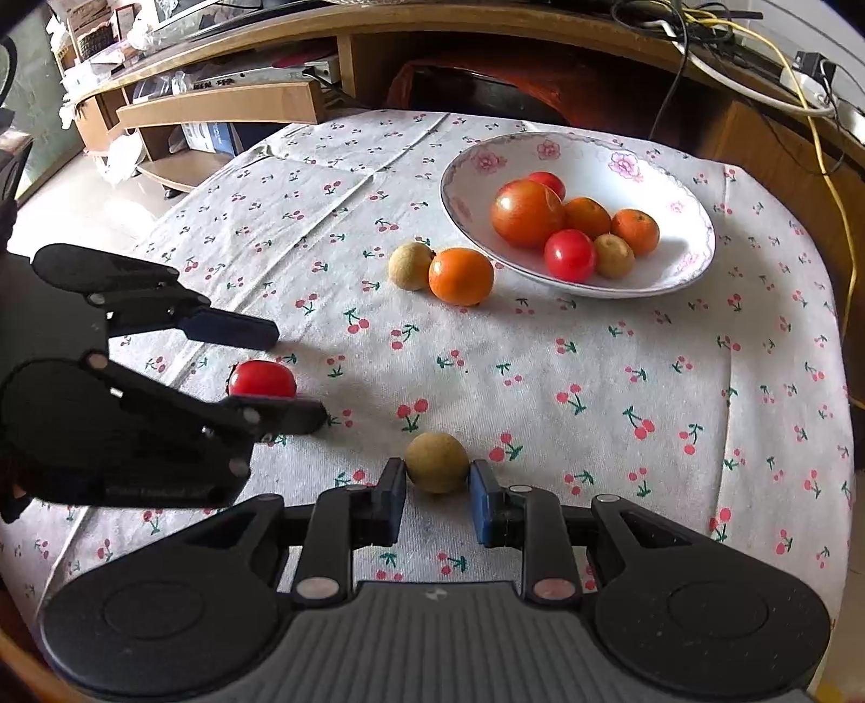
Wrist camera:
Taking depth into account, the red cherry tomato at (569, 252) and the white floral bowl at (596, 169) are 13 cm apart.
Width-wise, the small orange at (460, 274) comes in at 3 cm.
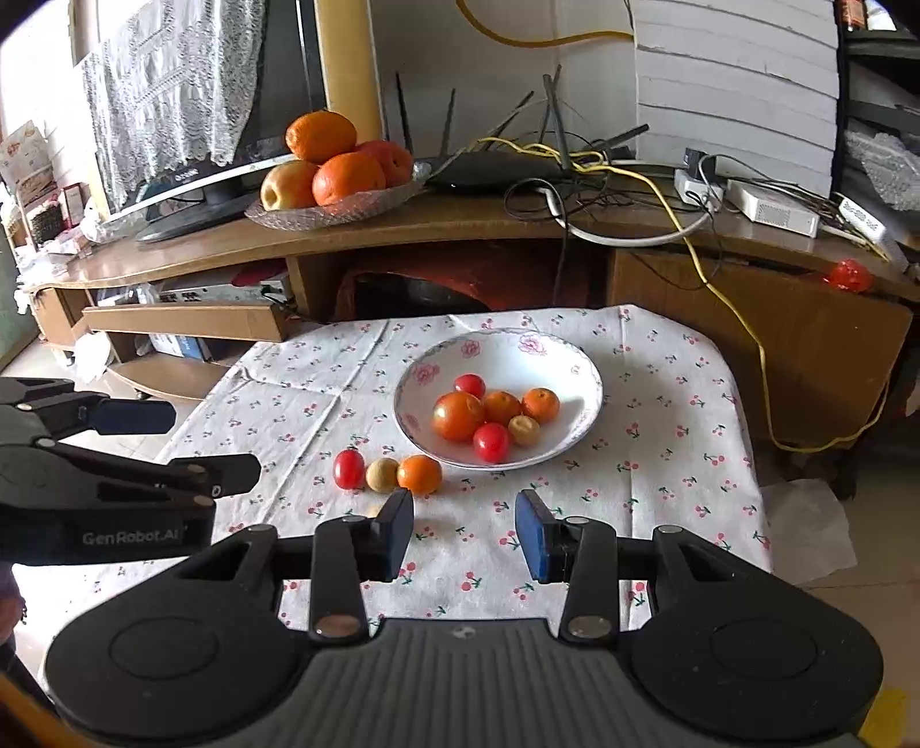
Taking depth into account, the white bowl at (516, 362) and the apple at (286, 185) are 33 cm apart.
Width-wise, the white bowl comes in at 17 cm.
